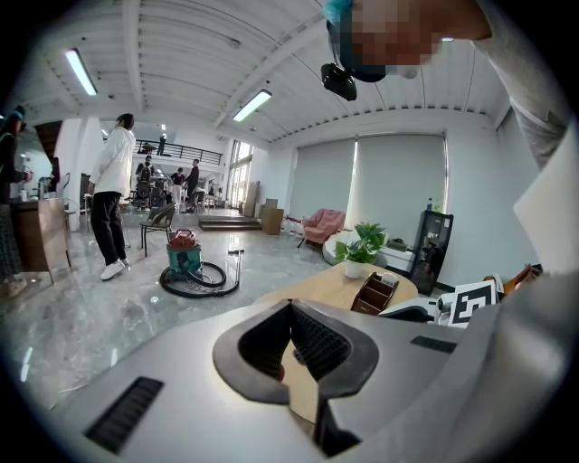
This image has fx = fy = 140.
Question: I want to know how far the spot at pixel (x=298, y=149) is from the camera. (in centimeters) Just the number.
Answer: 357.3

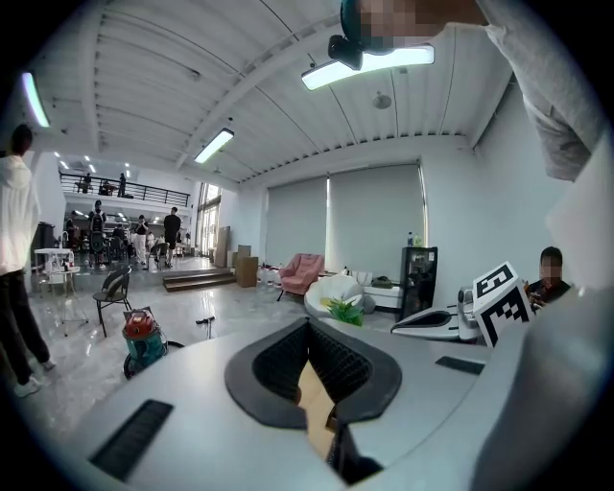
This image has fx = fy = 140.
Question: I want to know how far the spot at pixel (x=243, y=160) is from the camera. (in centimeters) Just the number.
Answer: 282.6

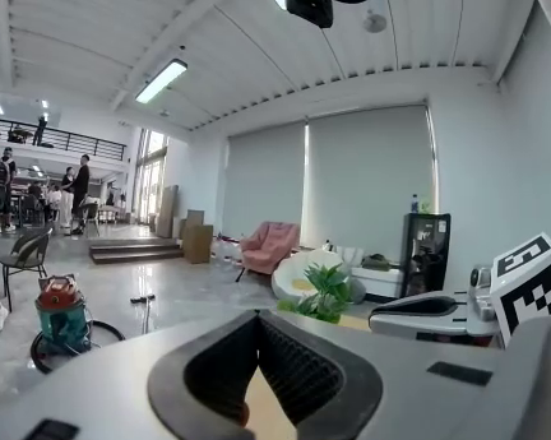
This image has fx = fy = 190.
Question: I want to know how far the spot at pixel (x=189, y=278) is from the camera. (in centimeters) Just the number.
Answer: 245.1

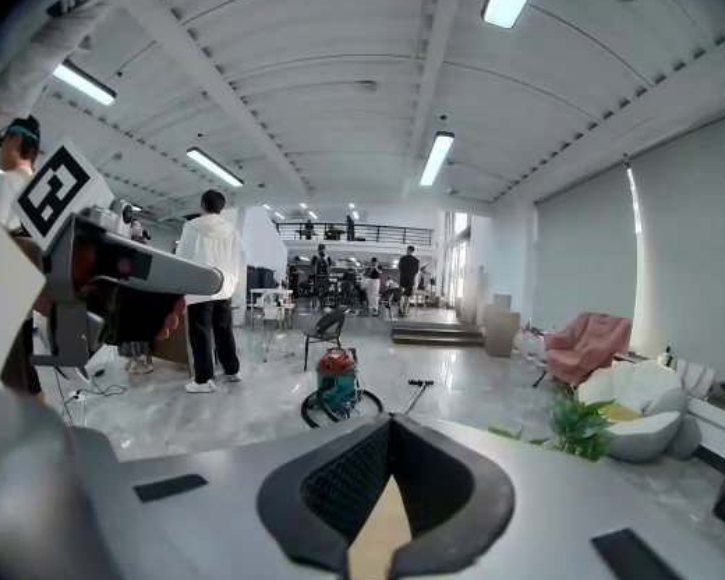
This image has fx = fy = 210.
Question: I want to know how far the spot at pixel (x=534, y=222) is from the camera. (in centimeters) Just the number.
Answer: 268.3

